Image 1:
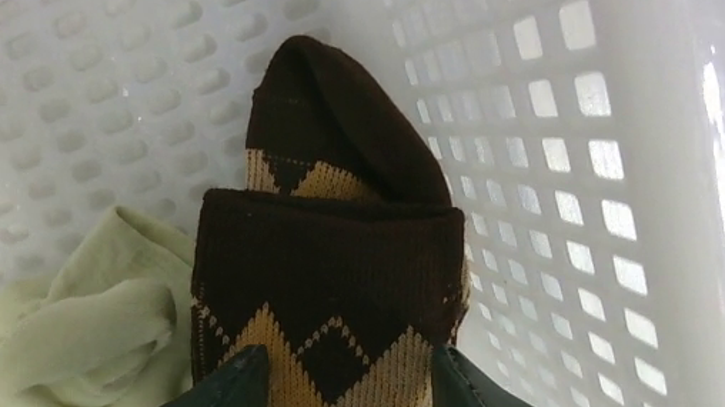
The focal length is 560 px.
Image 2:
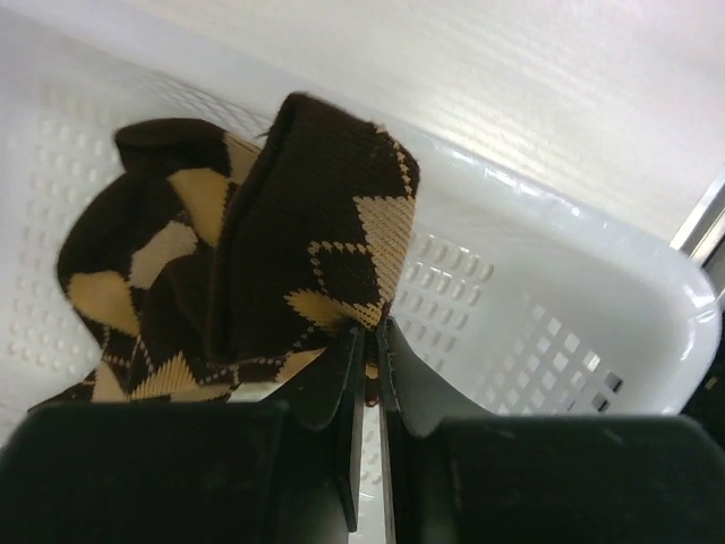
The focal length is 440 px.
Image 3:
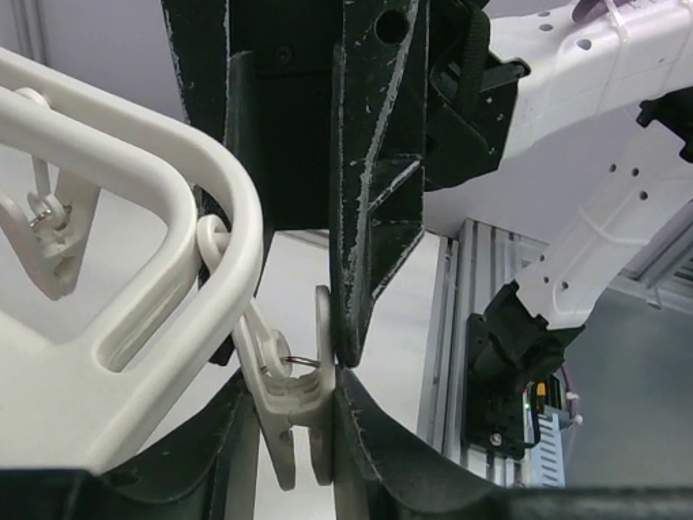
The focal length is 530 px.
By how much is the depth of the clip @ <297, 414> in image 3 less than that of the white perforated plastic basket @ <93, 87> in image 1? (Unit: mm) 42 millimetres
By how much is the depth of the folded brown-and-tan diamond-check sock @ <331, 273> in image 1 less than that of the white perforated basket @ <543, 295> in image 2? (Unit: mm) 118 millimetres
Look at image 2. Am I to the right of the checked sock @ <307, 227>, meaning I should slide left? yes
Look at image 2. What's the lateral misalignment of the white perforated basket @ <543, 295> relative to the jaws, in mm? right by 102 millimetres
